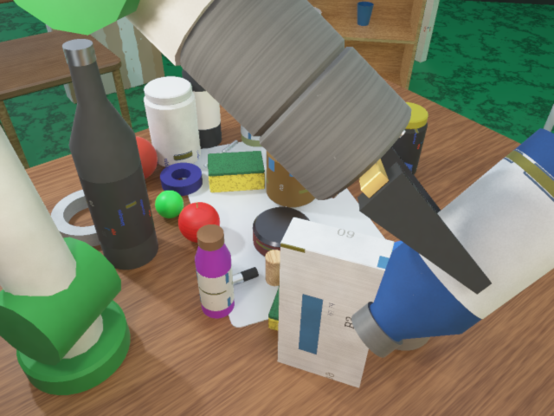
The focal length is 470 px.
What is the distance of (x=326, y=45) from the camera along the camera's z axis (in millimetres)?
214

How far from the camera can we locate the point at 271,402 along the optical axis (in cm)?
51.2

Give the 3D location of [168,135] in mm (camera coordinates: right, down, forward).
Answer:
(-180, -120, 784)

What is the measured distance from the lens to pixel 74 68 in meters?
0.492

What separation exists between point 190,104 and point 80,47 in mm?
293

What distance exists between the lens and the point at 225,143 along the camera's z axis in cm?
90.3

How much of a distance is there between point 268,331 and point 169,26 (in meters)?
0.438

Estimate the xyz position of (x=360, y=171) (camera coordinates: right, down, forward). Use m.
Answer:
(0.038, -0.017, 0.218)

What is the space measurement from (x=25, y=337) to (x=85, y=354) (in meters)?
0.071

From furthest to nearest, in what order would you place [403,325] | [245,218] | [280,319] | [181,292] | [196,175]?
[196,175]
[245,218]
[181,292]
[280,319]
[403,325]

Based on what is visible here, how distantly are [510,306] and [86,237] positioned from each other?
583mm

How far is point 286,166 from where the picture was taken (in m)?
0.239

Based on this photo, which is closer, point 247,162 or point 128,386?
point 128,386

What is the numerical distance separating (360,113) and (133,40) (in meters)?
2.383

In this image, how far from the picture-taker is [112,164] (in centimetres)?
54.6

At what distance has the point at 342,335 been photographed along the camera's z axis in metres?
0.478

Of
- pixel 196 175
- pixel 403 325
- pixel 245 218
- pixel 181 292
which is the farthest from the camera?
pixel 196 175

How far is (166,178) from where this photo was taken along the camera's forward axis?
781mm

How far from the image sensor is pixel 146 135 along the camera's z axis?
921mm

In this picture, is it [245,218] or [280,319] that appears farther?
[245,218]

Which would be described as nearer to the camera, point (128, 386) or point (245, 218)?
point (128, 386)

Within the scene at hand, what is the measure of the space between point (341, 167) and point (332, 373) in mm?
367

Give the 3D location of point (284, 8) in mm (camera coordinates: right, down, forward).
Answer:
(3, -88, 210)
